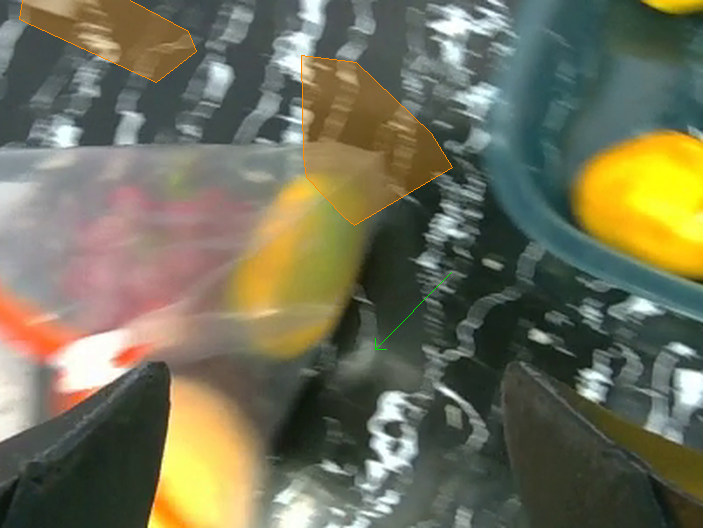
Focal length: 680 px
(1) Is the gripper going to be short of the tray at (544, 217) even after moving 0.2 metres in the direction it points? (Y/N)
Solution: N.
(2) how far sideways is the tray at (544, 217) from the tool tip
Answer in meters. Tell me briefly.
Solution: The off-center distance of the tray at (544, 217) from the gripper centerline is 0.095 metres right.
